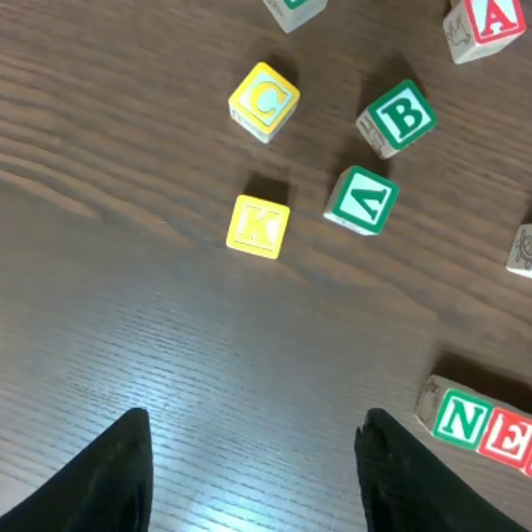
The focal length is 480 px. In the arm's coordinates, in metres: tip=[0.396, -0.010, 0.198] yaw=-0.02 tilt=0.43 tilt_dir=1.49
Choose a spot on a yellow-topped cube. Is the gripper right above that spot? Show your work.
Yellow-topped cube: pixel (259, 216)
Going straight down, the gripper lands at: (240, 312)
Gap right in the image ~ 0.010 m
Gap up in the image ~ 0.057 m
Image right, in the arm's axes = (cos(yaw), sin(yaw)) = (cos(-0.02), sin(-0.02)) = (1.000, -0.020)
Image up, in the arm's axes = (-sin(yaw), cos(yaw)) = (0.020, 1.000)
Move = gap right * image right + gap up * image up = 0.010 * (1.000, -0.020) + 0.057 * (0.020, 1.000) = (0.011, 0.057) m
New position = tip + move = (0.396, -0.010) + (0.011, 0.057) = (0.407, 0.047) m
Length of the move = sqrt(0.011**2 + 0.057**2) = 0.058 m
Lined up (within 0.02 m)? 0.058 >= 0.02, so no
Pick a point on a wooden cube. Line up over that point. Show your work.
Wooden cube: pixel (398, 118)
Going straight down, the gripper lands at: (240, 312)
Gap right in the image ~ 0.087 m
Gap up in the image ~ 0.112 m
Image right, in the arm's axes = (cos(yaw), sin(yaw)) = (cos(-0.02), sin(-0.02)) = (1.000, -0.020)
Image up, in the arm's axes = (-sin(yaw), cos(yaw)) = (0.020, 1.000)
Move = gap right * image right + gap up * image up = 0.087 * (1.000, -0.020) + 0.112 * (0.020, 1.000) = (0.089, 0.110) m
New position = tip + move = (0.396, -0.010) + (0.089, 0.110) = (0.485, 0.100) m
Length of the move = sqrt(0.089**2 + 0.110**2) = 0.141 m
Already lined up (within 0.02 m)? 0.141 >= 0.02, so no
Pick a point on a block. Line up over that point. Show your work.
Block: pixel (263, 102)
Going straight down, the gripper lands at: (240, 312)
Gap right in the image ~ 0.012 m
Gap up in the image ~ 0.119 m
Image right, in the arm's axes = (cos(yaw), sin(yaw)) = (cos(-0.02), sin(-0.02)) = (1.000, -0.020)
Image up, in the arm's axes = (-sin(yaw), cos(yaw)) = (0.020, 1.000)
Move = gap right * image right + gap up * image up = 0.012 * (1.000, -0.020) + 0.119 * (0.020, 1.000) = (0.014, 0.119) m
New position = tip + move = (0.396, -0.010) + (0.014, 0.119) = (0.410, 0.109) m
Length of the move = sqrt(0.014**2 + 0.119**2) = 0.120 m
Already lined up (within 0.02 m)? 0.120 >= 0.02, so no
